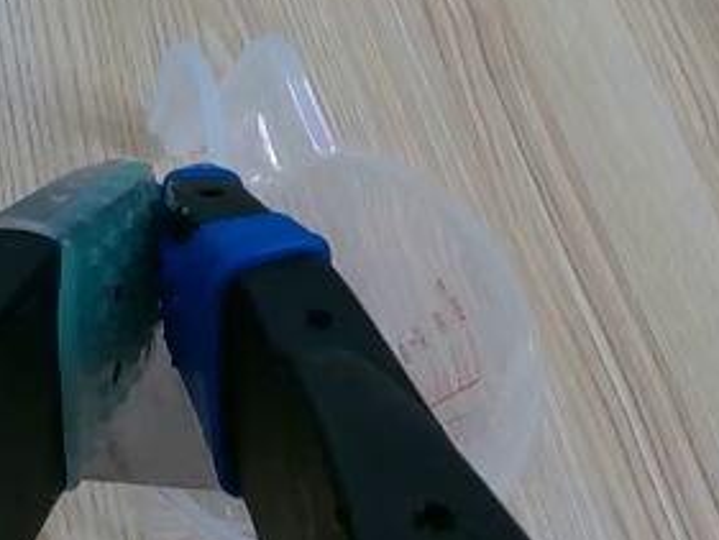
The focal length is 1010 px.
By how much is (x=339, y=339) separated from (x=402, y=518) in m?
0.02

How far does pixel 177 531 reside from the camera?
26.8 centimetres

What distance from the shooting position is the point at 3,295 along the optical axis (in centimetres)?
9.1

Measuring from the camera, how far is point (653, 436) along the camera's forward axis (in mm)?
327

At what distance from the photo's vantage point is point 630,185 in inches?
14.28

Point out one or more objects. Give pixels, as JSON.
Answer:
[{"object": "clear measuring cup", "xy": [459, 344]}]

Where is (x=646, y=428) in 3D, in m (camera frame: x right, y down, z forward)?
(0.088, 0.049, 0.327)

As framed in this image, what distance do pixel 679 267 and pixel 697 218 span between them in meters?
0.02

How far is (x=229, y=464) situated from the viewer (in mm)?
108

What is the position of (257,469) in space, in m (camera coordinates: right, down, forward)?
(-0.010, 0.019, 0.097)

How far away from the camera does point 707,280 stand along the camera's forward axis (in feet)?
1.17

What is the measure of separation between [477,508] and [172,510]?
21.1 cm

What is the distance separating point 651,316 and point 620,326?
0.52 inches

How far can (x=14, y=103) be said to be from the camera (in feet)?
0.97

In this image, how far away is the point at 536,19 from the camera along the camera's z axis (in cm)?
37.9
